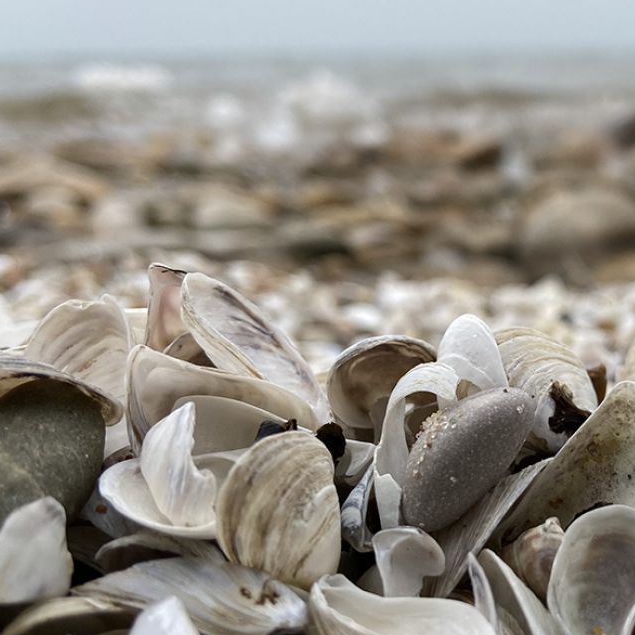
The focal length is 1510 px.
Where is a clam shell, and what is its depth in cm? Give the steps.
Pixel: (205, 597)
Edge pixels: (77, 586), (303, 612)
Size in pixels = sqrt((303 - 77)^2 + (612 - 586)^2) = 227 px
Real size ≈ 2.1 cm
Distance = focal length * real size / size in pixels = 1510 * 2.1 / 227 = 14.0 cm
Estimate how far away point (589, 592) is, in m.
0.148
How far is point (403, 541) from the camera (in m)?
0.145
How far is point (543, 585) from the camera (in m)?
0.148
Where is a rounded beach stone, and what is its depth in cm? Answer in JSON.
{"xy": [19, 461], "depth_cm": 14.2}
